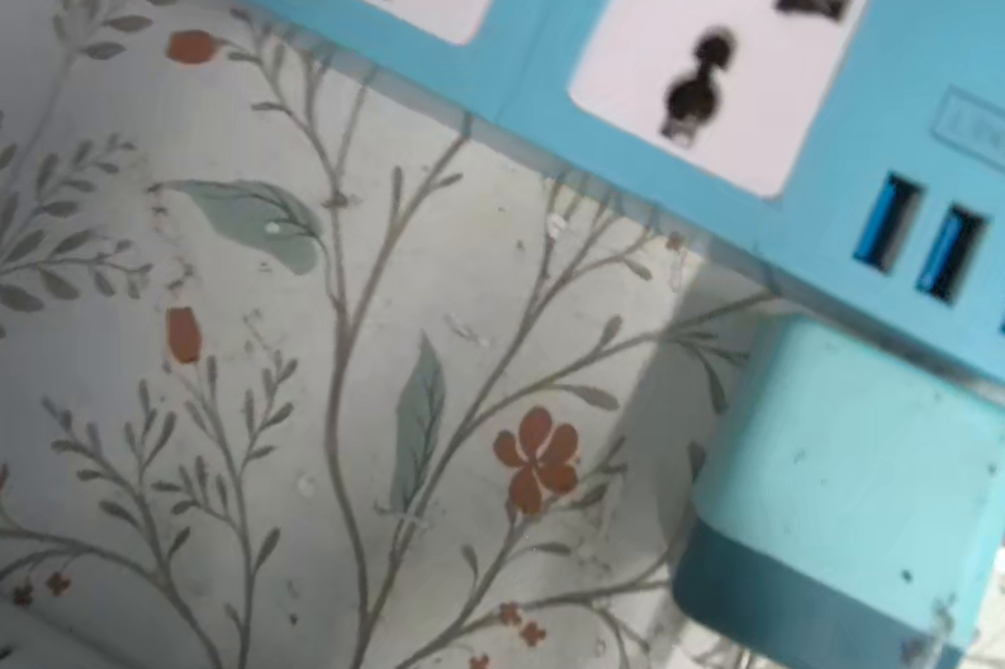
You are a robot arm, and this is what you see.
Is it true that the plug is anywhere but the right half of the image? No
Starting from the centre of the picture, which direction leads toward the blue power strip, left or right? Right
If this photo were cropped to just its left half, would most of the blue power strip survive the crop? No
